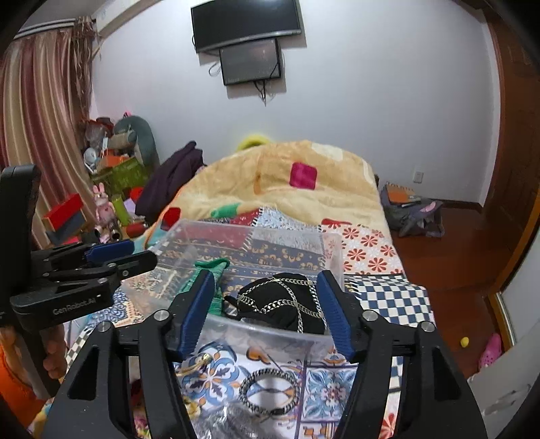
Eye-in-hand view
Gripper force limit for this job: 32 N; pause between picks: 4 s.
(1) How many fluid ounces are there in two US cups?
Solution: There are 16 US fluid ounces in two US cups.
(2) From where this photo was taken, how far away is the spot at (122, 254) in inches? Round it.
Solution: 7 in
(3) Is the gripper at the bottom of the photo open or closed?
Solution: The gripper is open, with a wide gap between its black jaws.
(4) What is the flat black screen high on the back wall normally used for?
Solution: It is normally used for watching programmes or showing video.
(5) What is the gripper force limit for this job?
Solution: The gripper force limit is 32 N.
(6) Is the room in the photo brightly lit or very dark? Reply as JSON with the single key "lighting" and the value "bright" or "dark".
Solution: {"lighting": "bright"}
